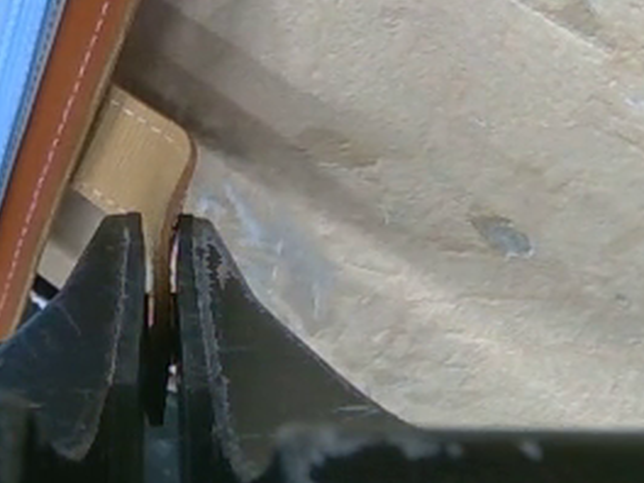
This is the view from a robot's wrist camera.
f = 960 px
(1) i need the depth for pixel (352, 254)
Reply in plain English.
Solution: It's 18 centimeters away.
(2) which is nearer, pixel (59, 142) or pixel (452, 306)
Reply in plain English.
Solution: Pixel (59, 142), I think.
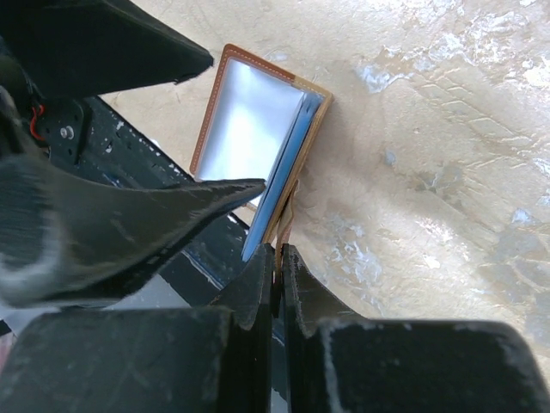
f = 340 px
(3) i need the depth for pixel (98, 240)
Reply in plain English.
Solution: It's 7 centimeters away.
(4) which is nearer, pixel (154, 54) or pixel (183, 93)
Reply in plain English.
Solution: Pixel (154, 54), I think.
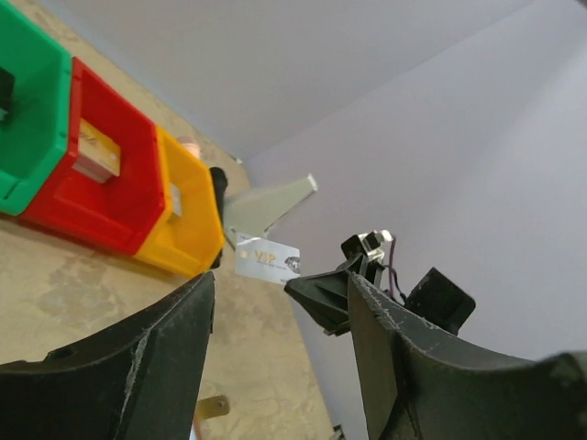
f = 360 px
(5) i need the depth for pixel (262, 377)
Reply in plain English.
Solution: It's 59 centimeters away.
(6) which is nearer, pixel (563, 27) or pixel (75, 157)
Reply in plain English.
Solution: Pixel (75, 157), I think.
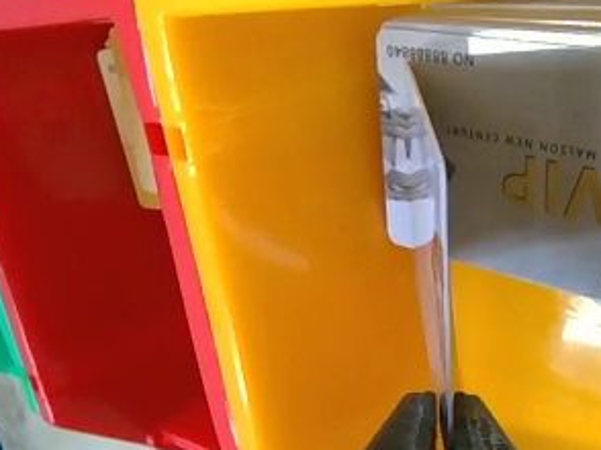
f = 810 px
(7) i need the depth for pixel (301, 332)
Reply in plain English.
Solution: It's 20 centimeters away.
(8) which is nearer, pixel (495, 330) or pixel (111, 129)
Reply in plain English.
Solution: Pixel (495, 330), I think.
